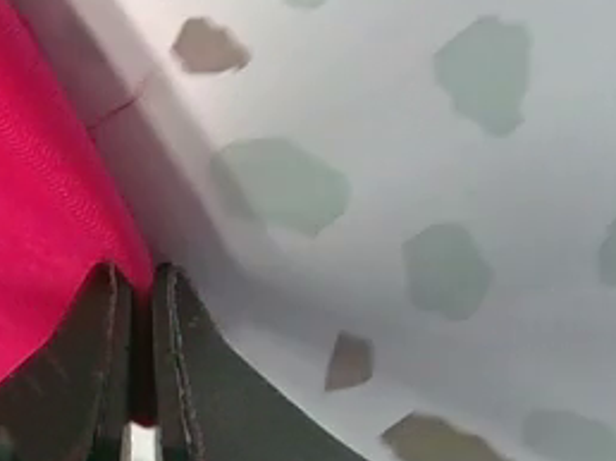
Quick one: the spot at pixel (342, 435) or the spot at pixel (423, 29), which is farther out from the camera? Use a full sentence.
From the camera's viewpoint, the farther of the spot at pixel (423, 29) and the spot at pixel (342, 435) is the spot at pixel (342, 435).
please estimate depth for the spot at pixel (550, 447)
(Unit: meters) Use a full sentence.
In this image, the depth of the spot at pixel (550, 447) is roughly 0.14 m.
Compute the depth of the spot at pixel (235, 235) in camera coordinates. (Unit: meters) Use a full sentence.
Measured from the camera, the spot at pixel (235, 235) is 0.14 m away.
What's the camera depth reading for the spot at pixel (524, 91)? (Unit: meters) Use a full sentence.
From the viewpoint of this photo, the spot at pixel (524, 91) is 0.11 m away.
Camera distance of the spot at pixel (610, 273)? (Unit: meters) Use a full sentence.
The depth of the spot at pixel (610, 273) is 0.12 m.
Distance of the spot at pixel (614, 373) from the lens? (Unit: meters) Use a full sentence.
The depth of the spot at pixel (614, 373) is 0.13 m.
